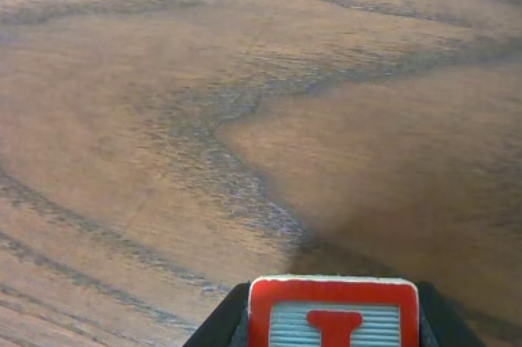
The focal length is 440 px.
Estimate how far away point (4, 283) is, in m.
0.12
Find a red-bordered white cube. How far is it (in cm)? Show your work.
Position in the image: (334, 325)
Edge pixels: (250, 339), (418, 339)
Span in the image = 418 - 250 = 168 px
Real span ≈ 2.9 cm
Depth = focal length * real span / span in the image = 440 * 2.9 / 168 = 7.6 cm
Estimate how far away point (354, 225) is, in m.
0.11
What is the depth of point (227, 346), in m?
0.07
